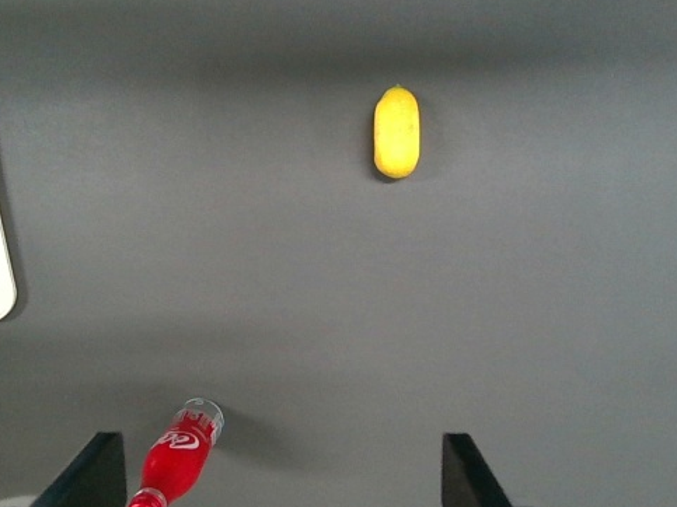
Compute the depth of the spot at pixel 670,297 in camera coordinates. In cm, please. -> It's about 60.5 cm away.
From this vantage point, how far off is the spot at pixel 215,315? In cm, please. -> Estimated at 59.4 cm.
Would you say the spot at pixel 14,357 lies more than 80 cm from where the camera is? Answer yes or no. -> No
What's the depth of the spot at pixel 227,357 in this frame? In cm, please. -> Looks like 60.2 cm.
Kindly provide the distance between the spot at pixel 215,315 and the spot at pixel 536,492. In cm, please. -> About 41.1 cm, straight-line.
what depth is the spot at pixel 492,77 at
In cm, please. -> The spot at pixel 492,77 sits about 56.5 cm away.
